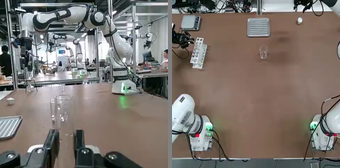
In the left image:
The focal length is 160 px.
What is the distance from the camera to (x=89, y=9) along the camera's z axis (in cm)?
104.3

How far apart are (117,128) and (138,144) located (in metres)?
0.136

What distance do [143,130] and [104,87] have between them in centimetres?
104.5

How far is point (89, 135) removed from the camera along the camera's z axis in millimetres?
610

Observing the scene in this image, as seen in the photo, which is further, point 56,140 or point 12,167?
point 56,140

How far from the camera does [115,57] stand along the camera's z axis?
52.18 inches

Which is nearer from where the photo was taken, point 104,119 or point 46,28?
point 104,119

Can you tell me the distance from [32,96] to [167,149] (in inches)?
43.61

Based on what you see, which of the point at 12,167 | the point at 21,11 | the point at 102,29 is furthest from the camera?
the point at 21,11

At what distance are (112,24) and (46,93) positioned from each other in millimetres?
822

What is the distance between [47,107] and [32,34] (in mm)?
489

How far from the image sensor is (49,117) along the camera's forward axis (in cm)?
83.9

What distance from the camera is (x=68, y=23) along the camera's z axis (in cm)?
107.7

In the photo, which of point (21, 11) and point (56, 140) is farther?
point (21, 11)

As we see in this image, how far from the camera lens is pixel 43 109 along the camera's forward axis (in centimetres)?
96.5

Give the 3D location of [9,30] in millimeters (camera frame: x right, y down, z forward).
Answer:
(-849, -609, 1814)

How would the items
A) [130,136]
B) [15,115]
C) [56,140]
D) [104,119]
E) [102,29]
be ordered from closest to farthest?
[56,140] → [130,136] → [104,119] → [15,115] → [102,29]

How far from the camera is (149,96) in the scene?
3.963ft

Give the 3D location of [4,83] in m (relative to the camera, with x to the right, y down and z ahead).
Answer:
(-1.280, -0.013, 2.543)

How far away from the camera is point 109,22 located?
3.678 ft

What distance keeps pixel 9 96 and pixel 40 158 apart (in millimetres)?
1487

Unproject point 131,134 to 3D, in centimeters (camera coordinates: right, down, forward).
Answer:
(17.7, 18.7, 61.0)

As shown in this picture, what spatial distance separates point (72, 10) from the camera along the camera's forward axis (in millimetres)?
1018
